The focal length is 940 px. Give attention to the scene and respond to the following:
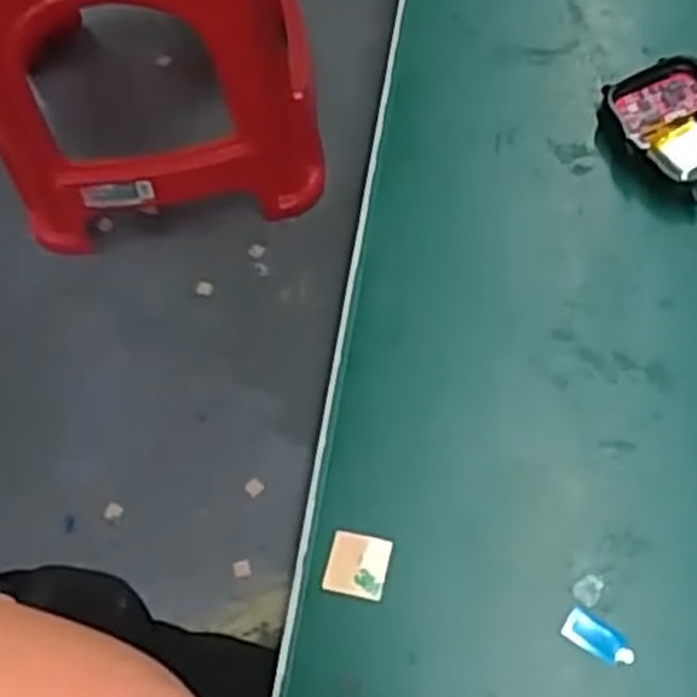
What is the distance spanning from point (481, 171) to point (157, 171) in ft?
2.54

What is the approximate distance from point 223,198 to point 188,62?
0.773ft

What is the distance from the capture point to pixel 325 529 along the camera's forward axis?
24.9cm

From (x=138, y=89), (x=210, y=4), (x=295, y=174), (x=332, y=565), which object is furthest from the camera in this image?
(x=138, y=89)

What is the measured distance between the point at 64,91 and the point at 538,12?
112.0cm

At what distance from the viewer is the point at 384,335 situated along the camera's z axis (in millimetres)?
273

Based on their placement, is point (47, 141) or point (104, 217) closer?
point (47, 141)

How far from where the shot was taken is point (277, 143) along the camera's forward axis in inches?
41.64

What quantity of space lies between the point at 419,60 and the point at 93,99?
1.09 m

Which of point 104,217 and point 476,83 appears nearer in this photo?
point 476,83

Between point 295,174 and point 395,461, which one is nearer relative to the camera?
point 395,461

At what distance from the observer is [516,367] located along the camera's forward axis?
0.26m

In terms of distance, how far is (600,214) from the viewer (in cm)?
28.2

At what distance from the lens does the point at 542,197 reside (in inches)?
11.14

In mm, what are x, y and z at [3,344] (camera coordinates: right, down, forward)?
(-399, -6, 1130)

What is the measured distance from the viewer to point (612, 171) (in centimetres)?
28.9

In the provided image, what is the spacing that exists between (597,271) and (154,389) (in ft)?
2.88

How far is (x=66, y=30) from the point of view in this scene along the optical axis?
4.144ft

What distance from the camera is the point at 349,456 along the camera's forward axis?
0.849 feet

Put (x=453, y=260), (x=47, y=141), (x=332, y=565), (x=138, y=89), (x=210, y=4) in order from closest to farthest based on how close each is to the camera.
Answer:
(x=332, y=565)
(x=453, y=260)
(x=210, y=4)
(x=47, y=141)
(x=138, y=89)

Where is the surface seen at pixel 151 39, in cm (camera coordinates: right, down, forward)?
(-24.7, -39.0, 120.0)

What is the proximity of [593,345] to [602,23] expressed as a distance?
122mm

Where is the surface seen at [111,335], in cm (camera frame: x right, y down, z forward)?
(-27.5, -1.5, 112.3)
